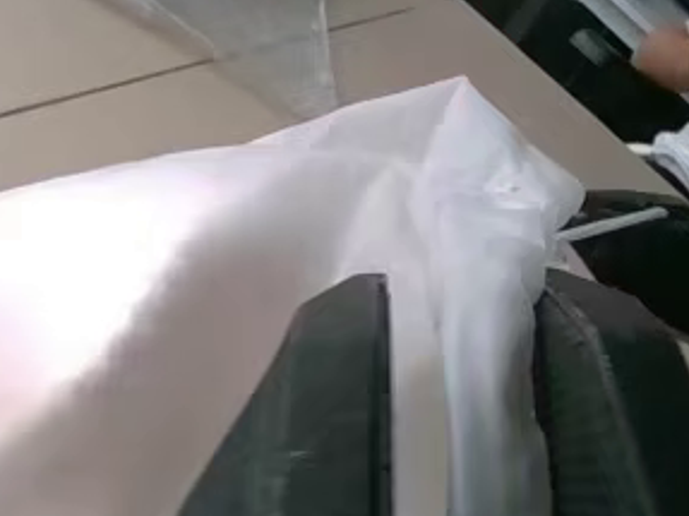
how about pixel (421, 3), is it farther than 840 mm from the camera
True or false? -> false
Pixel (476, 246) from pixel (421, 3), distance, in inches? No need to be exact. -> 22
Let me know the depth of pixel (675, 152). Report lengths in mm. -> 1086
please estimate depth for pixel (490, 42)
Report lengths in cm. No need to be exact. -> 67
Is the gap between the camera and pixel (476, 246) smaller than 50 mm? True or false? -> false
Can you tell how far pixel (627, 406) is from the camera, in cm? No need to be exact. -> 7
